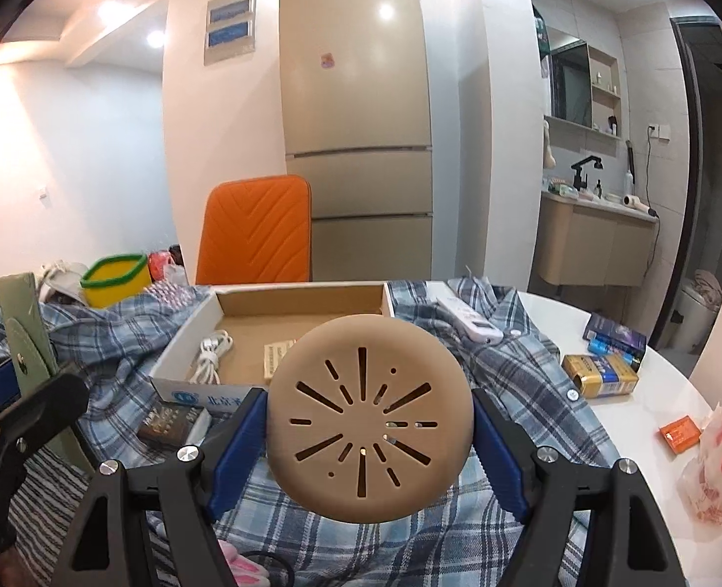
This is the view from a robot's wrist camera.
From the camera's viewpoint, is point (559, 340) closer in than point (459, 274)? Format: JSON
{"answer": true}

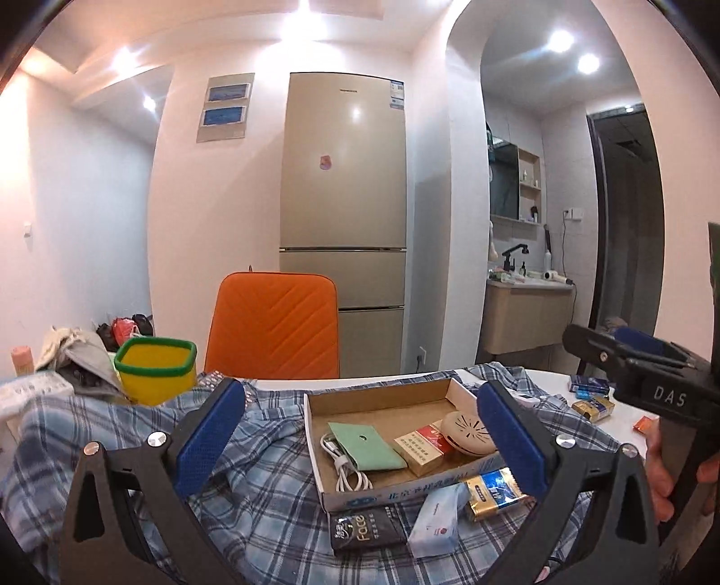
From the camera's viewpoint, is point (463, 258) closer in than point (353, 246)? Format: JSON
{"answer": false}

